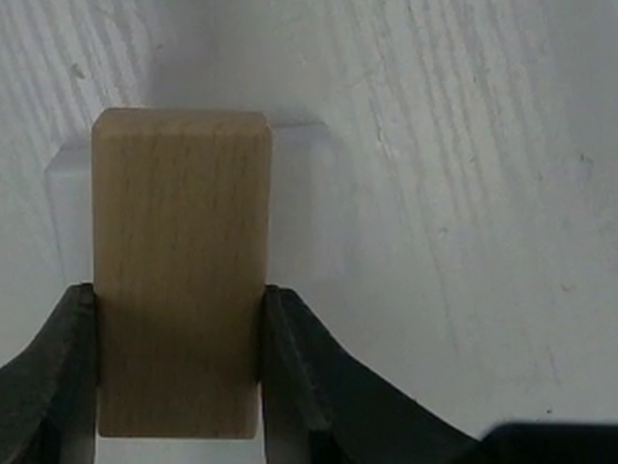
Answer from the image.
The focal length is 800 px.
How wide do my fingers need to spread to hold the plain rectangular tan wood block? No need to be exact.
1 inch.

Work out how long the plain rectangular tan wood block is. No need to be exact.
2 inches.

